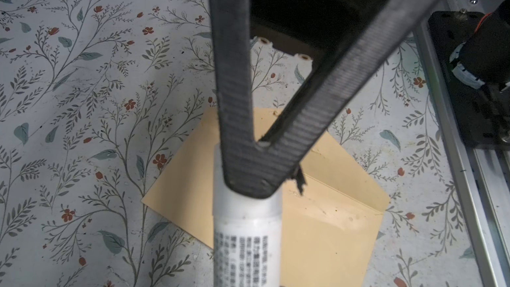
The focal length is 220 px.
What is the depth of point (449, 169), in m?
0.234
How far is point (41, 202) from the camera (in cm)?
24.0
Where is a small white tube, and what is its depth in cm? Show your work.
Location: (247, 244)
Edges: (213, 258), (280, 258)
Span in the image = 280 - 213 = 67 px
Real span ≈ 2.3 cm
Depth = focal length × real span / span in the image = 220 × 2.3 / 67 = 7.6 cm
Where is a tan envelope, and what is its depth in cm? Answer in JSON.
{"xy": [323, 237], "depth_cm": 21.1}
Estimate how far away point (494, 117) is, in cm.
24.2
